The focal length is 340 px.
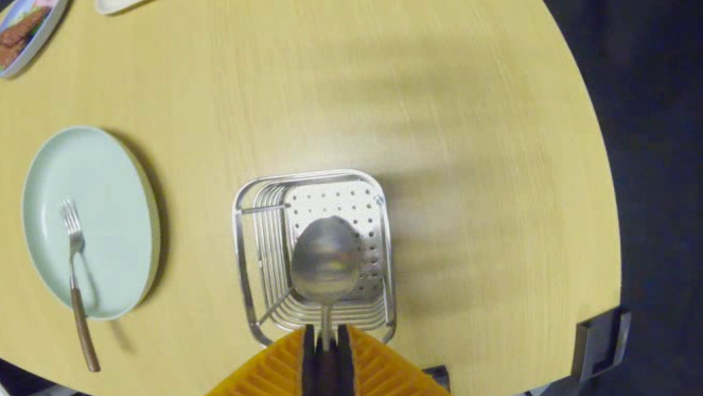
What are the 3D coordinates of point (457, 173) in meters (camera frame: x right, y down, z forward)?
(0.083, -0.021, 0.259)

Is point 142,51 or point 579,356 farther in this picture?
point 142,51

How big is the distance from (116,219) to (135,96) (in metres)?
0.14

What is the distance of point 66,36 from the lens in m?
0.28

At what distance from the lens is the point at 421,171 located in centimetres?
26.0

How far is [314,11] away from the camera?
0.871 ft

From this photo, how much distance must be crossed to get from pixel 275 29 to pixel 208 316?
0.30 metres

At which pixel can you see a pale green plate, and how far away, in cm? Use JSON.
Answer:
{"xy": [112, 198], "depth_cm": 26.7}

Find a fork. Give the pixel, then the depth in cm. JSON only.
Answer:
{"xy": [75, 277], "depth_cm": 25.2}

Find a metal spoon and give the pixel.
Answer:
(326, 261)

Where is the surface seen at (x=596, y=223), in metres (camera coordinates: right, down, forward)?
(0.224, 0.030, 0.251)

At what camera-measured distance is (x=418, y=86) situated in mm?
261

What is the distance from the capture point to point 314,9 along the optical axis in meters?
0.27

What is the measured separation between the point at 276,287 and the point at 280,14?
277mm

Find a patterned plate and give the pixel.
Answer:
(28, 22)

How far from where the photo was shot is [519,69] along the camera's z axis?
257 millimetres

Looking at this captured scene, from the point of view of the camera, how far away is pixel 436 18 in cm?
26.1

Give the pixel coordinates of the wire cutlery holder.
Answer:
(256, 253)

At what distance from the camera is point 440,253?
0.26 metres

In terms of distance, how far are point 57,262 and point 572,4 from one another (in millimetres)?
689

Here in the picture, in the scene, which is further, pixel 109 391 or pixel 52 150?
pixel 109 391
